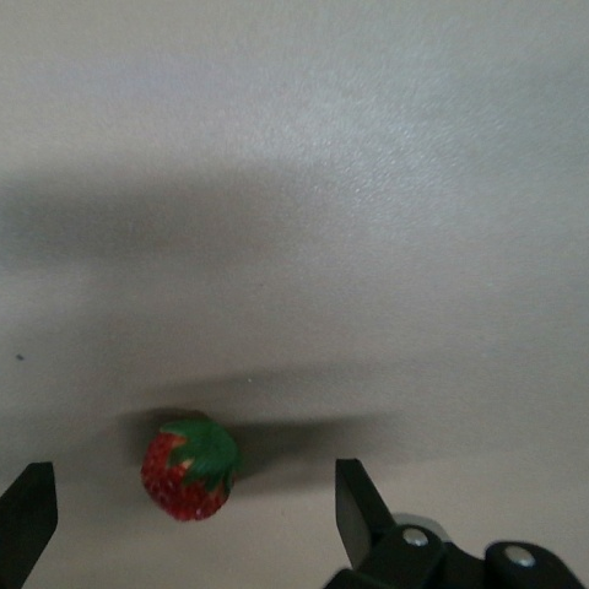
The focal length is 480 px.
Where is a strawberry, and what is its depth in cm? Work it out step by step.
Position in the image: (193, 457)
Edge pixels: (162, 508), (220, 426)
Span in the image = √((220 − 162)² + (508 − 426)²) = 100 px
Real span ≈ 3.3 cm
Depth = focal length × real span ÷ span in the image = 480 × 3.3 ÷ 100 = 15.8 cm
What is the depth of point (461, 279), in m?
0.164
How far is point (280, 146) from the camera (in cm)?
15.6
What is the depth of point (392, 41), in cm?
14.8
